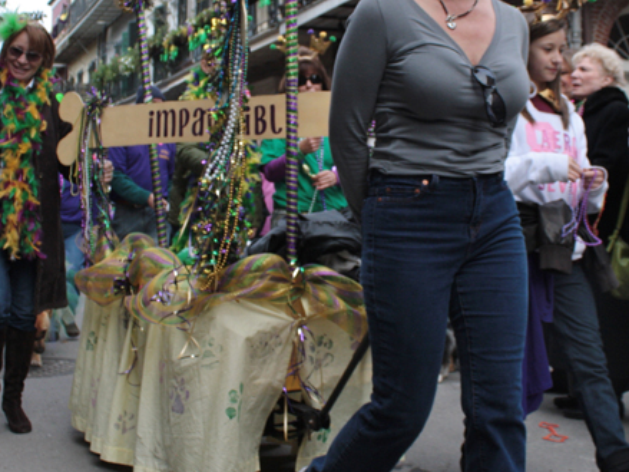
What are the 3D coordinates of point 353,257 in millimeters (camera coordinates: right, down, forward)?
(143, 78, 3092)

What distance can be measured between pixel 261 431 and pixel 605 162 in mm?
2151

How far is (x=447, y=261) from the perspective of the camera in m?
2.19

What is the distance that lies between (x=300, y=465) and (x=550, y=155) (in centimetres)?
143

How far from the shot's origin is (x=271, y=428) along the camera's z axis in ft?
10.7

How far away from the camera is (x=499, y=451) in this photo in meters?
2.19

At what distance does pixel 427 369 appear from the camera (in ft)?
7.27

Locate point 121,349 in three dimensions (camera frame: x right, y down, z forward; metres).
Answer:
(-0.79, 0.46, 3.47)

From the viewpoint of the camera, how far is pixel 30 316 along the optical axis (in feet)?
13.4

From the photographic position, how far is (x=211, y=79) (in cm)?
335

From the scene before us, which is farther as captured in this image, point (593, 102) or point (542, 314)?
point (593, 102)

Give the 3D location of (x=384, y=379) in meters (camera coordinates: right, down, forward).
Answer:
(0.19, 0.38, 2.25)

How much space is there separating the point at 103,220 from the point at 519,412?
2.52 metres

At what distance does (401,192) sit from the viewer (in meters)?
2.19

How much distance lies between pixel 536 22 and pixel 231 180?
1.31m

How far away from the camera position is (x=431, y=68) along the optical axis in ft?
7.07

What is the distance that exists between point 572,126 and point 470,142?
123cm

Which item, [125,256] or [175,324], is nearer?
[175,324]

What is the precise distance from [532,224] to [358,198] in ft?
3.30

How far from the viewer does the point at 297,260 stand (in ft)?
10.3

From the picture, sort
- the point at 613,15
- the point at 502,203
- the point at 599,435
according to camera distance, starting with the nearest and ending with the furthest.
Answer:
the point at 502,203
the point at 599,435
the point at 613,15

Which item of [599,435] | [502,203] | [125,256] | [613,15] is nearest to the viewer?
[502,203]
